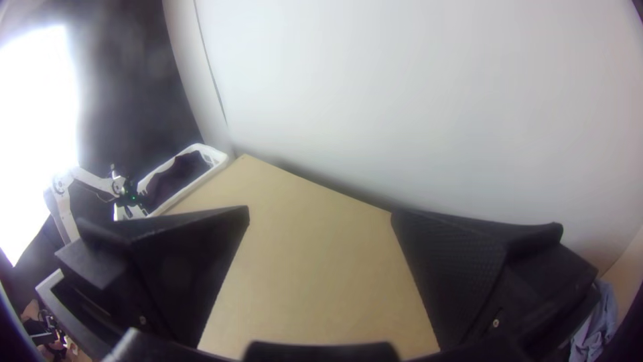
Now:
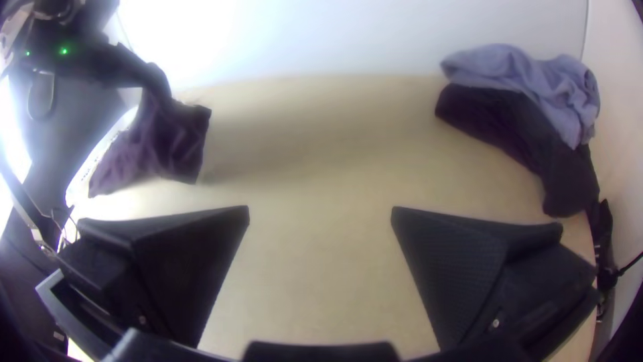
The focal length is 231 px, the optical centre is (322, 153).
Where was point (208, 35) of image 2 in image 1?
[309, 114]
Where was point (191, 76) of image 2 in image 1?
[277, 140]
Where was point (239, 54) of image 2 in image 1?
[341, 150]
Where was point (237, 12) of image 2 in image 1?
[351, 108]
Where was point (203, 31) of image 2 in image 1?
[304, 106]
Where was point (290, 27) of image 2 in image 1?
[408, 152]
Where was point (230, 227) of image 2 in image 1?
on the gripper
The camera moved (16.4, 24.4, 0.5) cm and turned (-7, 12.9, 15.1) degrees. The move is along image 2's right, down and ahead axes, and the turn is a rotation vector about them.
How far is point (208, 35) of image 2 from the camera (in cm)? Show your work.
Same point in image 1: (309, 114)
Lens distortion: too large to triangulate
Depth by eye ≈ 66.3 cm
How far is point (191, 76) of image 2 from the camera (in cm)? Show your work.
Same point in image 1: (277, 140)
Lens distortion: too large to triangulate
Depth by eye ≈ 83.3 cm
